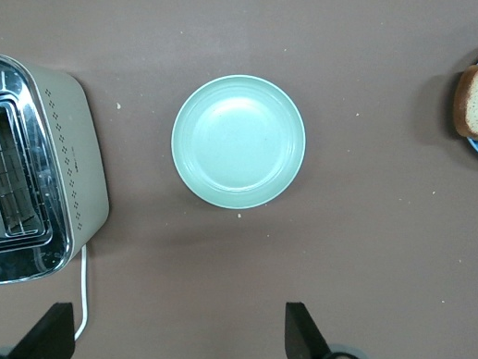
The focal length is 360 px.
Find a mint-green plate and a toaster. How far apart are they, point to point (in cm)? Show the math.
Mint-green plate: at (239, 133), depth ~ 54.4 cm
Toaster: at (20, 114), depth ~ 36.6 cm
Offset in the image plane ~ 24.1 cm
Depth offset = 54.4 - 36.6 = 17.8 cm
Distance = sqrt(offset in the image plane**2 + depth offset**2) = sqrt(24.1**2 + 17.8**2) = 30.0 cm
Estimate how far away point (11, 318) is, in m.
0.605
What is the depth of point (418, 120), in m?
0.546
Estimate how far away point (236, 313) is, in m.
0.601
